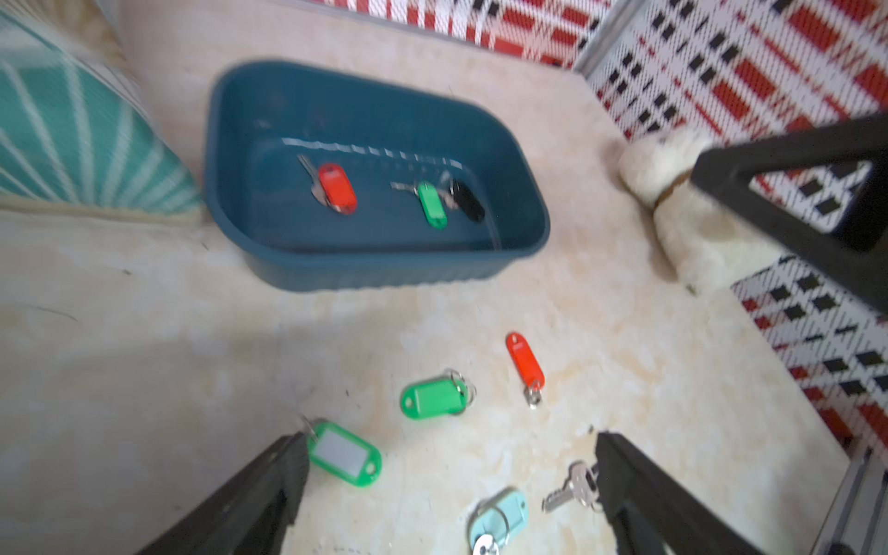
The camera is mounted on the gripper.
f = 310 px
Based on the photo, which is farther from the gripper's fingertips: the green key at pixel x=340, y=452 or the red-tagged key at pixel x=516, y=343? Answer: the red-tagged key
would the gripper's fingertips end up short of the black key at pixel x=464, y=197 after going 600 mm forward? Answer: no
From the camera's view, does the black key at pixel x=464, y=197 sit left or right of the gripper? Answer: right
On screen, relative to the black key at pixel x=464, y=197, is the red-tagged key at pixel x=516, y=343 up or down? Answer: down
